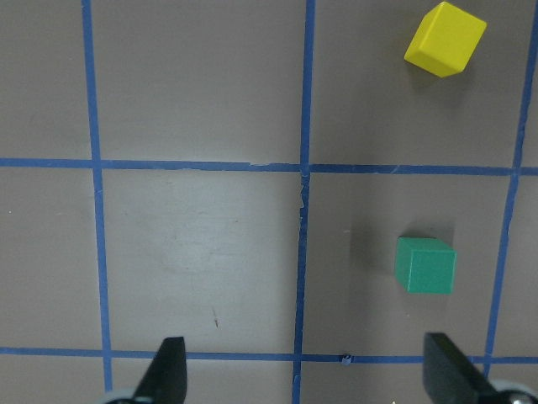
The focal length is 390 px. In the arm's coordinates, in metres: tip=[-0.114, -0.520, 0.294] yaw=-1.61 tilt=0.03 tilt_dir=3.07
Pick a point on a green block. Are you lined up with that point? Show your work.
Green block: pixel (424, 260)
Spot straight below the gripper: (283, 215)
Gap right in the image ~ 0.149 m
Gap up in the image ~ -0.042 m
Image right, in the arm's axes = (cos(yaw), sin(yaw)) = (cos(-1.61), sin(-1.61)) = (-0.039, -0.999)
Image up, in the arm's axes = (-sin(yaw), cos(yaw)) = (0.999, -0.039)
Move = gap right * image right + gap up * image up = 0.149 * (-0.039, -0.999) + (-0.042) * (0.999, -0.039) = (-0.048, -0.147) m
New position = tip + move = (-0.114, -0.520) + (-0.048, -0.147) = (-0.162, -0.667) m
Distance to move = sqrt((-0.048)**2 + (-0.147)**2) = 0.155 m
Lined up (within 0.02 m)? 0.155 >= 0.02, so no
